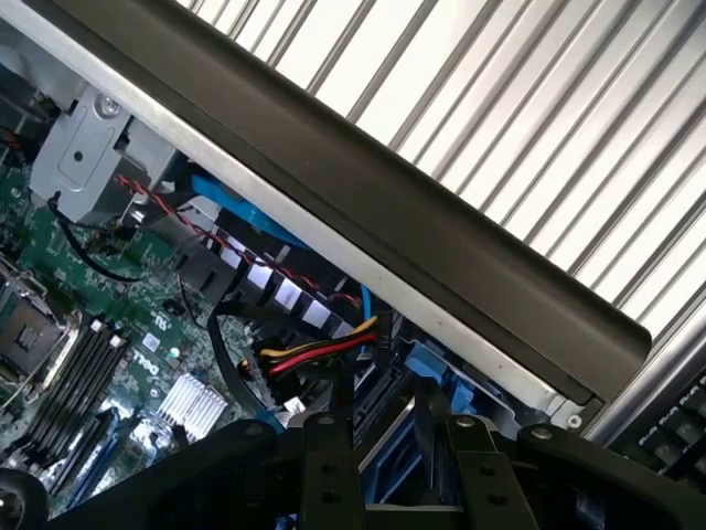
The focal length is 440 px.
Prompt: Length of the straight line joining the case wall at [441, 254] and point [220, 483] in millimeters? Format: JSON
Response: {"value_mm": 109}

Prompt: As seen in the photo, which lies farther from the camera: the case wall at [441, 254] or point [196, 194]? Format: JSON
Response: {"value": "point [196, 194]"}

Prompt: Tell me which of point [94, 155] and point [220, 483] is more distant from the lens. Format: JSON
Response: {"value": "point [94, 155]"}

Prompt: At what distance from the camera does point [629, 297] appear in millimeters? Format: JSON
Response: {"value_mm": 314}

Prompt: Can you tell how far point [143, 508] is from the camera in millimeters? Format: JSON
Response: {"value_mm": 73}

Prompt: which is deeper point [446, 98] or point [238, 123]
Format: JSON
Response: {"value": "point [446, 98]"}

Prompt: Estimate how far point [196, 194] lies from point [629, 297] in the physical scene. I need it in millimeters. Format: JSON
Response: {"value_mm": 303}

